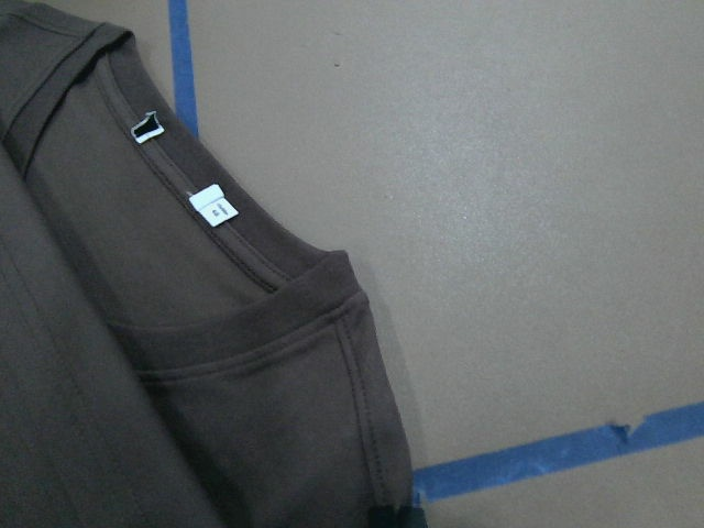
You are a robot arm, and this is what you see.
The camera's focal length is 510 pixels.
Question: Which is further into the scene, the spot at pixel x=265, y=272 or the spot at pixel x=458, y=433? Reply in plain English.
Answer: Of the spot at pixel x=265, y=272 and the spot at pixel x=458, y=433, the one with the larger depth is the spot at pixel x=265, y=272.

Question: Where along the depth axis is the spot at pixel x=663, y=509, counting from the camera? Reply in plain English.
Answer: The spot at pixel x=663, y=509 has a depth from the camera of 0.151 metres.

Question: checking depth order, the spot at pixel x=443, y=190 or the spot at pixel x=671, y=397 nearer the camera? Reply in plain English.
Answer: Comparing the spot at pixel x=443, y=190 with the spot at pixel x=671, y=397, the nearer to the camera is the spot at pixel x=671, y=397.

